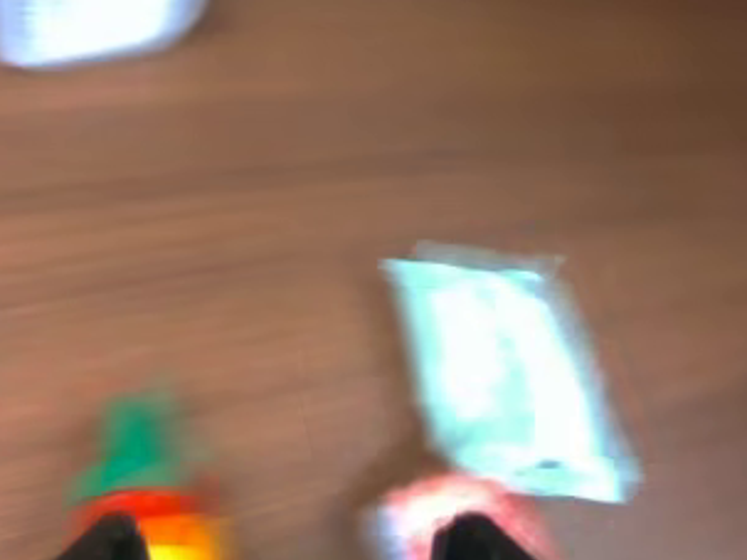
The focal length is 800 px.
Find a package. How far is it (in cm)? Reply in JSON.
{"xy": [509, 383], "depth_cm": 37.4}
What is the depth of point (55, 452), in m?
0.30
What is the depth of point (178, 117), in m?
0.39
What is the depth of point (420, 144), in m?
0.43
